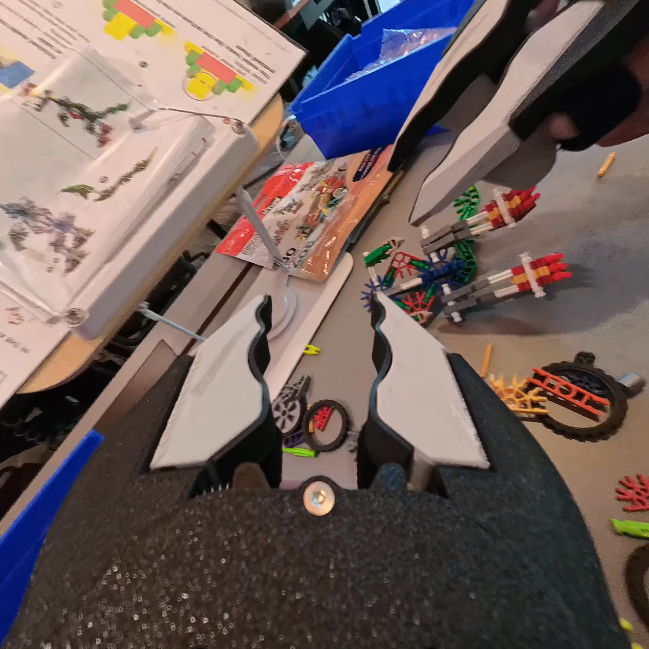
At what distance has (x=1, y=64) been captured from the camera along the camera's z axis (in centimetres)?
22.2

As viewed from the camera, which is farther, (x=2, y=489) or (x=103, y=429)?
(x=2, y=489)

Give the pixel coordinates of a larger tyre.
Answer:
(583, 400)

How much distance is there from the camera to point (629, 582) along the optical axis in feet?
0.407

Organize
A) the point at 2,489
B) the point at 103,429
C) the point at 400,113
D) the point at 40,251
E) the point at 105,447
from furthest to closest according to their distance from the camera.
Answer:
the point at 2,489
the point at 103,429
the point at 400,113
the point at 40,251
the point at 105,447

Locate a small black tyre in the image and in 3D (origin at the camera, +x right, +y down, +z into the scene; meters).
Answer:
(326, 425), at (0.002, 0.091, 0.246)

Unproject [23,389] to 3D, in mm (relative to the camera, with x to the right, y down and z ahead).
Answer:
(-214, 47, 194)

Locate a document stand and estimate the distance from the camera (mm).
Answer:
(316,309), 325 mm

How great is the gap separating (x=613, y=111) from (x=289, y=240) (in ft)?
1.206

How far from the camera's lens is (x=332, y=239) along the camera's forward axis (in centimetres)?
35.3

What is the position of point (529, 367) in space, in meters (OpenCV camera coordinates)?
(0.143, 0.030, 0.189)

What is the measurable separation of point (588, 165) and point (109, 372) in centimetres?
230.1

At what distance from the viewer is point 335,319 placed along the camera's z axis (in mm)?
305

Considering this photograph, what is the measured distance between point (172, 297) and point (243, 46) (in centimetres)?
129.2

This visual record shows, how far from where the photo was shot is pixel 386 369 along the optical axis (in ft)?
0.309

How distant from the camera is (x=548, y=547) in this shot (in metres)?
0.048

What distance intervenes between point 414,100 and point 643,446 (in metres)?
0.417

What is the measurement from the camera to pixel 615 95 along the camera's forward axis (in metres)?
0.118

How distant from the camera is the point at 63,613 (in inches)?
1.63

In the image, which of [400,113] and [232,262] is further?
[232,262]
